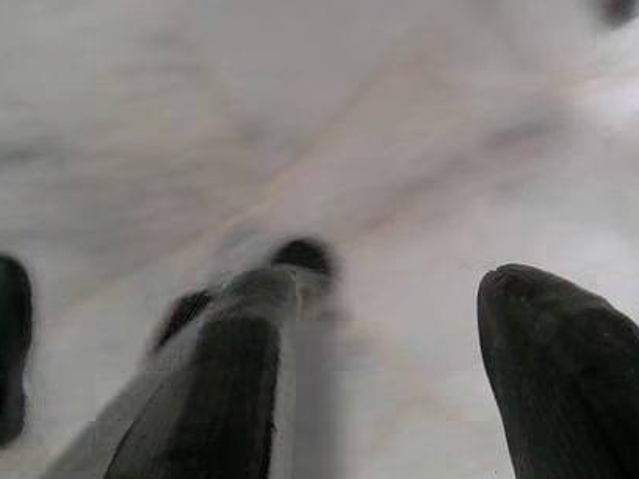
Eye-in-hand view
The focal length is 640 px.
Operator: How far from the camera would you say the point at <386, 224> is in cm?
Robot: 60.4 centimeters
Operator: What is the depth value of the point at <21, 307> in cm?
Robot: 59.4 centimeters
Operator: Is the point at <505, 132> less than 29 centimeters from the camera?
Robot: No
